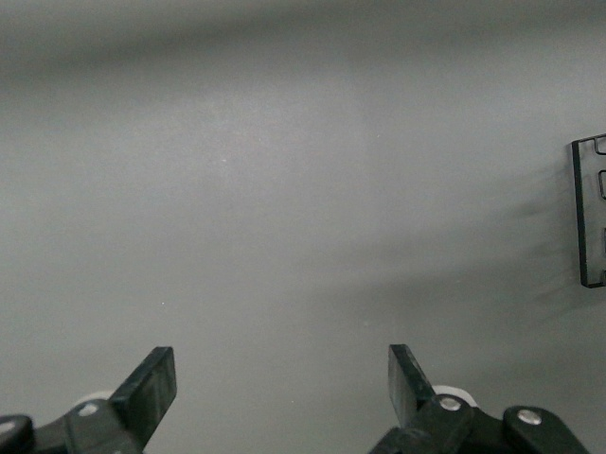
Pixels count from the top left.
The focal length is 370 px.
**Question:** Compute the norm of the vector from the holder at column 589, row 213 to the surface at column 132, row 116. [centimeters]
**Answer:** 70.5 centimeters.

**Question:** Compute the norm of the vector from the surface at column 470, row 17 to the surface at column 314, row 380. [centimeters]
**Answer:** 59.8 centimeters.

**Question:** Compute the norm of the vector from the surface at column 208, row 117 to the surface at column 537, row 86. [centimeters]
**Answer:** 48.1 centimeters.

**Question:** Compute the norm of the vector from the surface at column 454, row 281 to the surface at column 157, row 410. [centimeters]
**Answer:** 52.4 centimeters.

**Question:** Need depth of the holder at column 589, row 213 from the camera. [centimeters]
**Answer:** 55.1 centimeters.

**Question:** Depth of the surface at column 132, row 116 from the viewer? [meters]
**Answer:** 0.547 meters.

